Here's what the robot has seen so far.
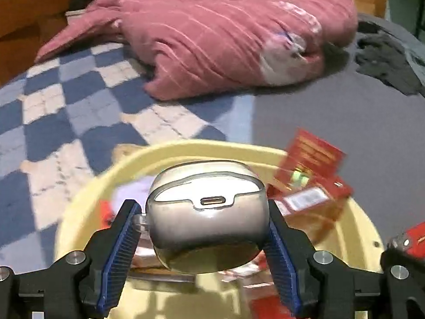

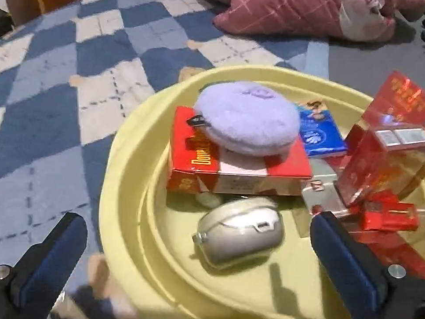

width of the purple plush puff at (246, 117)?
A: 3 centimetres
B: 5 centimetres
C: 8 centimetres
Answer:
C: 8 centimetres
